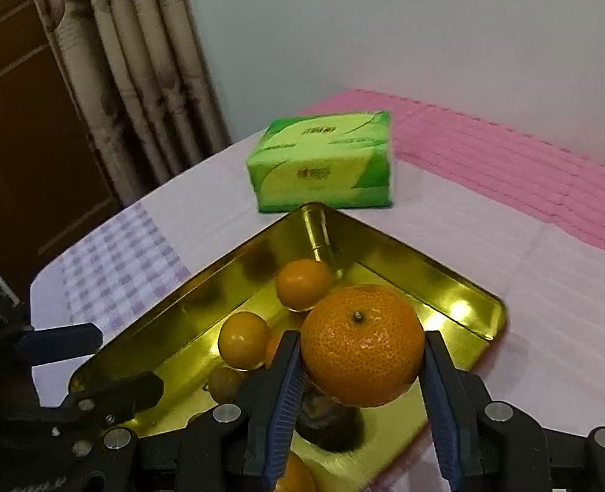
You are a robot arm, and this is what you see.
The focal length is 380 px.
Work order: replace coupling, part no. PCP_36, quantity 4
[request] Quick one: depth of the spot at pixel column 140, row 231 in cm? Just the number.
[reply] 41.3
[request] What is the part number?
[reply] PCP_36
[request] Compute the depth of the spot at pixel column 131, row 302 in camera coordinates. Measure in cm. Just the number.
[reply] 32.5
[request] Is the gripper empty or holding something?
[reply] Holding something
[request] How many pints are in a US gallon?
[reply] There are 8 US pints in a US gallon.
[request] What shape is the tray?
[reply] Rectangular
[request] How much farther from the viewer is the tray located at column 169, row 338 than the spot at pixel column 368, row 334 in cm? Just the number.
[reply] 15.8
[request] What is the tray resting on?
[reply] It is resting on a table covered with light-coloured cloth.
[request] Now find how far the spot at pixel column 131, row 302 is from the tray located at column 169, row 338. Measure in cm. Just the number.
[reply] 9.3
